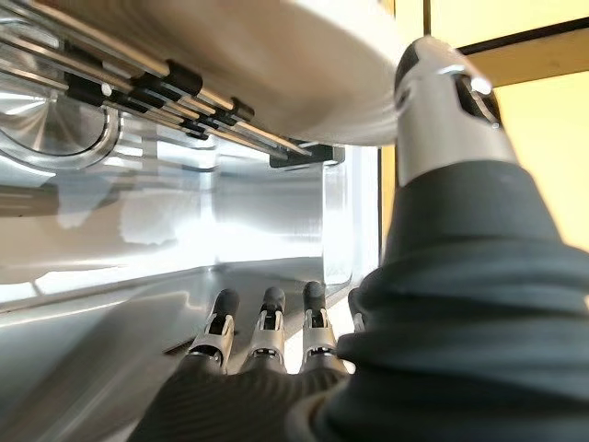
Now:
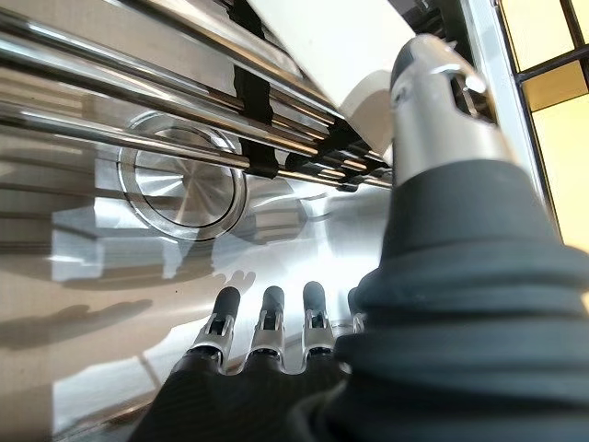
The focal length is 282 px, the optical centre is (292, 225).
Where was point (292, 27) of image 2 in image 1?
out of view
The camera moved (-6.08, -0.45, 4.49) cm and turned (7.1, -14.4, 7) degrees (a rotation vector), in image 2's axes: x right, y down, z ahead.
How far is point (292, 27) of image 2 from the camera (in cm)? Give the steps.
Match in image 1: out of view, so can't triangulate
Estimated depth ≈ 11.4 cm
